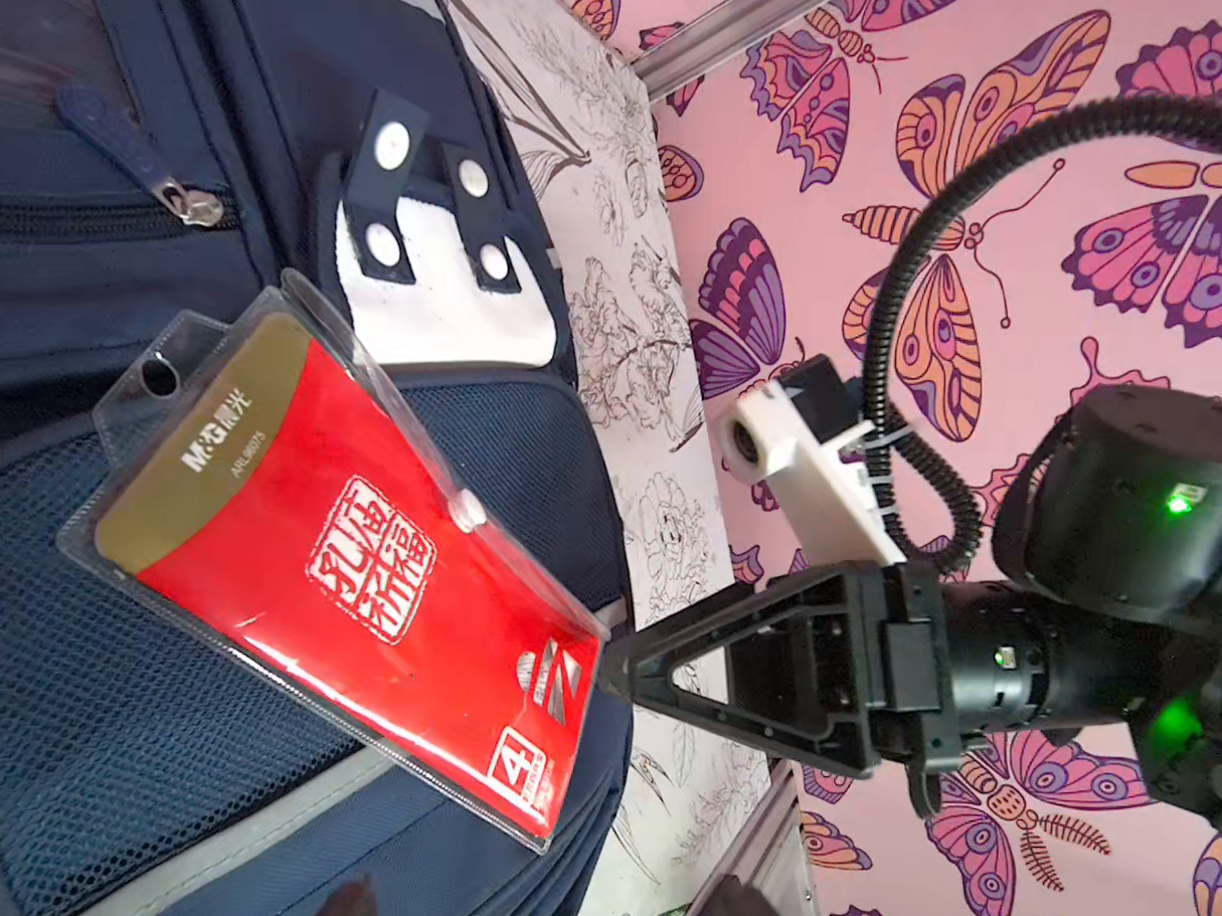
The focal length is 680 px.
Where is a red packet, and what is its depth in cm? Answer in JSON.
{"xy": [286, 516], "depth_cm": 13.4}
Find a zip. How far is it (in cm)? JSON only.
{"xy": [98, 222], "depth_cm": 18.0}
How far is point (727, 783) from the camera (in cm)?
62.9
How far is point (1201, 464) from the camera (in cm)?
19.9
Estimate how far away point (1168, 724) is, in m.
0.241
